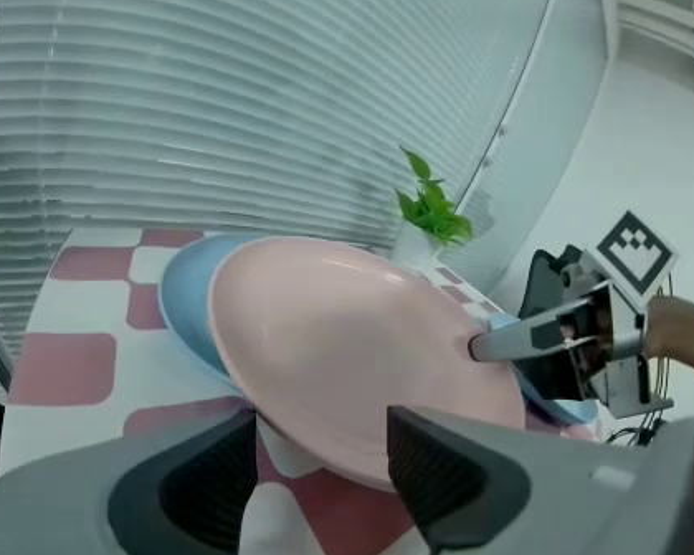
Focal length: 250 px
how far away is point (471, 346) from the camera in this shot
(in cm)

21.0 cm

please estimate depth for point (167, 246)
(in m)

0.269 m

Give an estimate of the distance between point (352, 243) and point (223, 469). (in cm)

51.0 cm

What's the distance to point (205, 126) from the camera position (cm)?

28.9 cm

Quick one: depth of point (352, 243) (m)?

0.555 m

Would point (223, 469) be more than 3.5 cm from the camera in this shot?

yes

